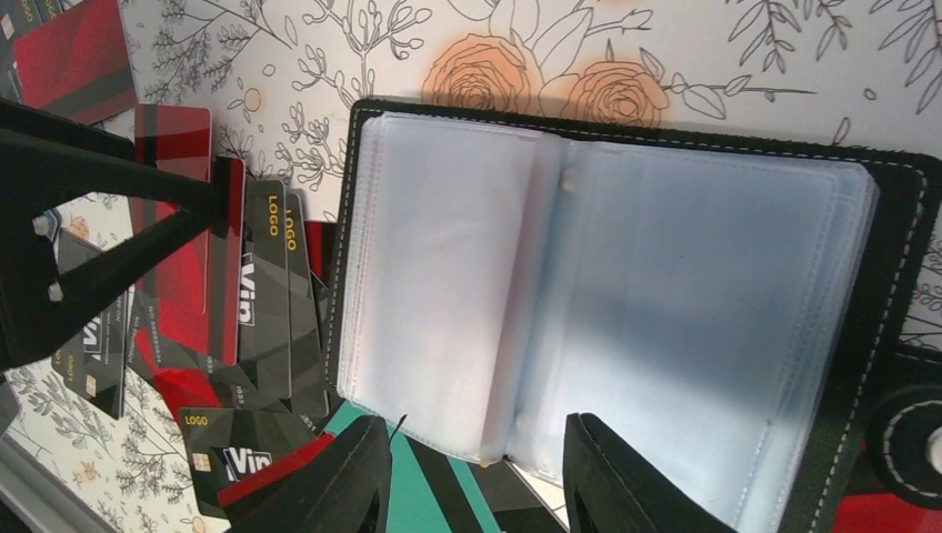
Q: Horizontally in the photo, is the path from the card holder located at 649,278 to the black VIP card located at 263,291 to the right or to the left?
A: left
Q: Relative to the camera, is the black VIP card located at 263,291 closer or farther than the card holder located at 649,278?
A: farther
